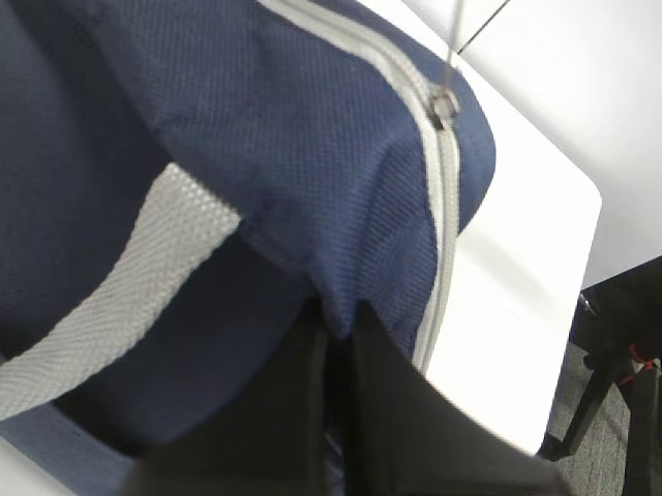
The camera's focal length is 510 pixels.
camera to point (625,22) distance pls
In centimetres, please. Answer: That's 54.0 cm.
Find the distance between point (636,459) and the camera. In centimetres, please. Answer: That's 39.9 cm.
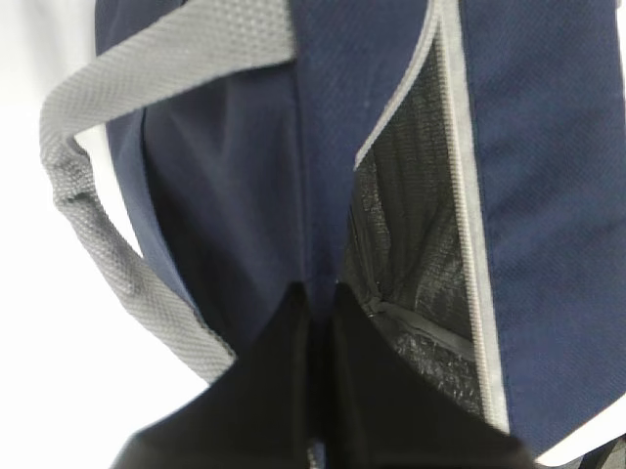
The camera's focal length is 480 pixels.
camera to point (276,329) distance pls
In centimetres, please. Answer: That's 9.3 cm.
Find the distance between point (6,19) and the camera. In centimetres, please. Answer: That's 26.0 cm.
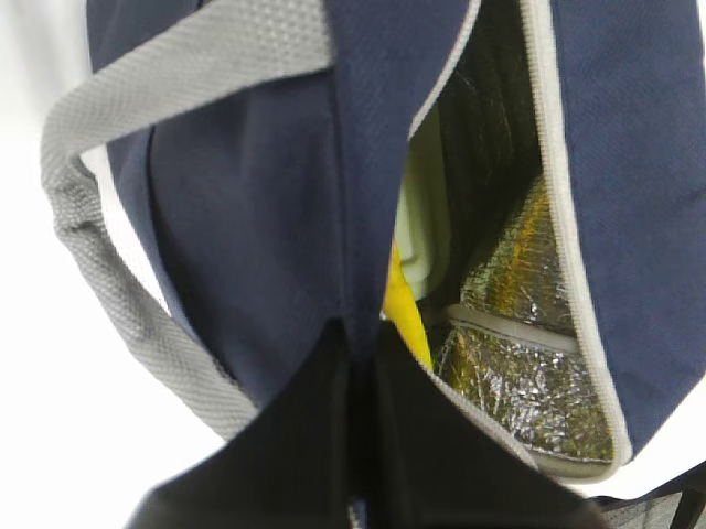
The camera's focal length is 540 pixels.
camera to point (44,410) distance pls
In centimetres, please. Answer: That's 28.4 cm.
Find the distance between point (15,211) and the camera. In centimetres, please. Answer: That's 26.7 cm.
